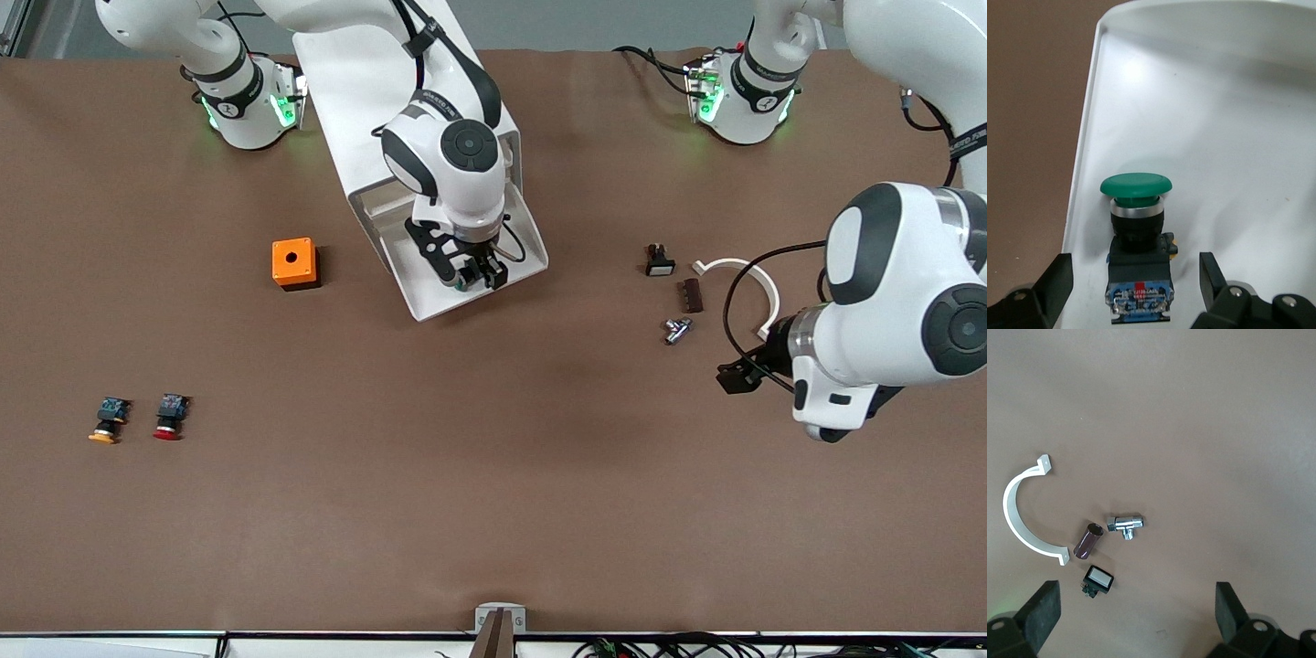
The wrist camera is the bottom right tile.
<question>Along the tool's pointing axis, how far past the tip is the dark cylinder located at (1087, 540) (m)? Format: JSON</question>
<answer>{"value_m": 0.281}</answer>
<question>Along the tool's pointing axis, how far past the tip is the chrome fitting located at (1124, 524) (m)? Format: JSON</question>
<answer>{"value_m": 0.271}</answer>
<question>Along the tool's pointing axis, how far past the tip is the small black switch located at (1097, 581) (m)? Format: JSON</question>
<answer>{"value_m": 0.303}</answer>
<question>Along the tool's pointing axis, how far past the tip is the curved white clip located at (1018, 517) (m)? Format: JSON</question>
<answer>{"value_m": 0.309}</answer>
<question>In which direction and by how much should the end effector translate sideways to align with the dark cylinder located at (1087, 540) (m)? Format: JSON Use signs: + is right.</question>
<answer>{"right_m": -0.103}</answer>
<question>Which side would I find the small black switch located at (1097, 581) on relative to my fingers, left or right? Format: JSON</question>
<answer>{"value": "left"}</answer>
<question>Please report the left/right offset of the chrome fitting located at (1124, 524) from the gripper. Measure in m. Format: JSON Count right as positive.</question>
<answer>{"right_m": -0.038}</answer>
